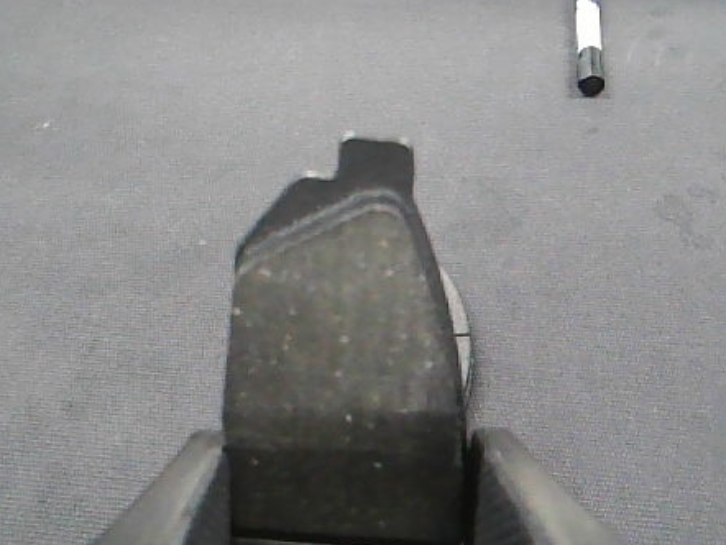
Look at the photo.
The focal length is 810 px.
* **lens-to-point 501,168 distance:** 501 mm
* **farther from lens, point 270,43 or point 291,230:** point 270,43
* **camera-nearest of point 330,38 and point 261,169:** point 261,169
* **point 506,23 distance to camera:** 612 mm
